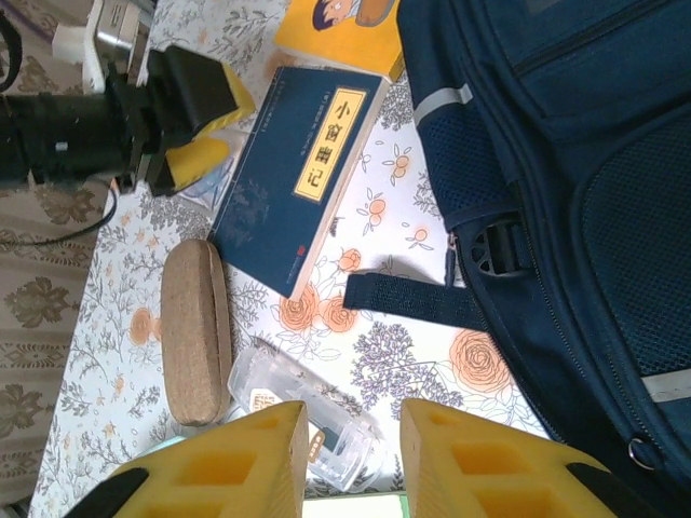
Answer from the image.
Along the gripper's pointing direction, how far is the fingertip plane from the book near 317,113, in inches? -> Close to 11.7 in.
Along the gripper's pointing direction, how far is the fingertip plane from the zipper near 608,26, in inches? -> Close to 5.5 in.
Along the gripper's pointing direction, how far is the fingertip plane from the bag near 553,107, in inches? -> Close to 5.4 in.
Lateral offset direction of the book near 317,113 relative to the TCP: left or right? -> Left!
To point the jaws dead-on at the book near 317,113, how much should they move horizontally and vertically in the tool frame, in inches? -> The alignment correction needed for the book near 317,113 in gripper coordinates is 1.0 in to the left and 1.3 in up.
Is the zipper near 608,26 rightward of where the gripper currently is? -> Yes
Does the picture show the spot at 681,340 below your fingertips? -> No.
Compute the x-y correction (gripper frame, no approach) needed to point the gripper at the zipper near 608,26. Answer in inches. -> Move 4.5 in to the right and 3.4 in up.
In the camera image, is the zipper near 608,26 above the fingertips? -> Yes.
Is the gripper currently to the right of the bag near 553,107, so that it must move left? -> No
